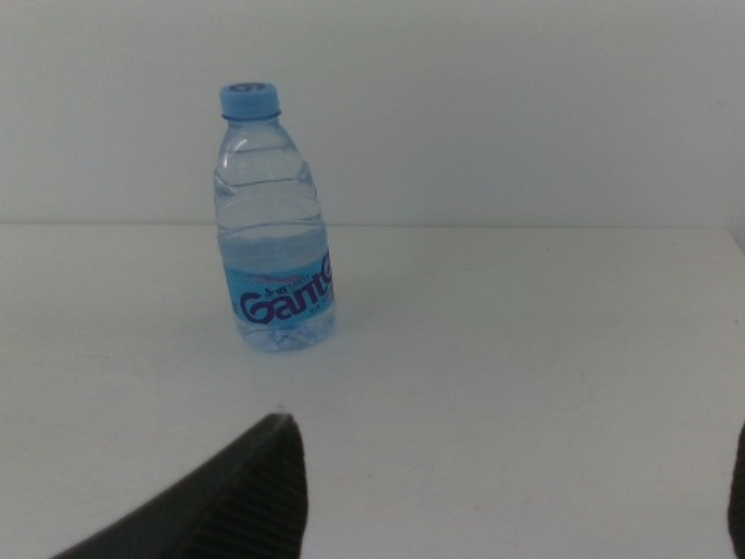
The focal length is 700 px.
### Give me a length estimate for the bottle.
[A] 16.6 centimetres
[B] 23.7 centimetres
A

